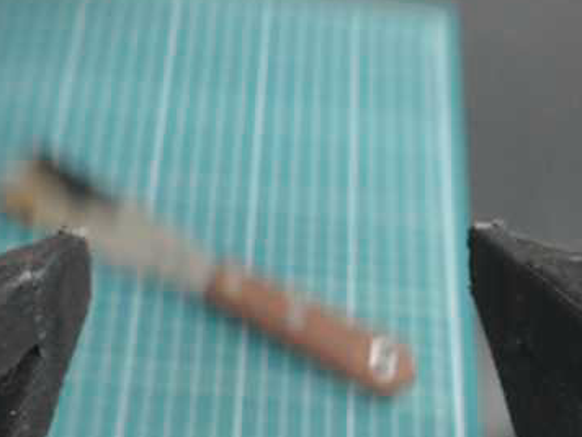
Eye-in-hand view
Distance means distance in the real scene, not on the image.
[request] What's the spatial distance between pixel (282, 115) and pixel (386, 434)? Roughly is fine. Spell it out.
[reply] Nineteen centimetres
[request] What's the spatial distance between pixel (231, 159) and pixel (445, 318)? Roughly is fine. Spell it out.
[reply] Fourteen centimetres
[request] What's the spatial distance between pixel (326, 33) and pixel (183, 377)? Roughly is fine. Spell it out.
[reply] Twenty-four centimetres
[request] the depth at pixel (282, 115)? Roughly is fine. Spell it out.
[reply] Fifty-six centimetres
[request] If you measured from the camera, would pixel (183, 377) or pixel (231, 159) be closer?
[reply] Pixel (183, 377)
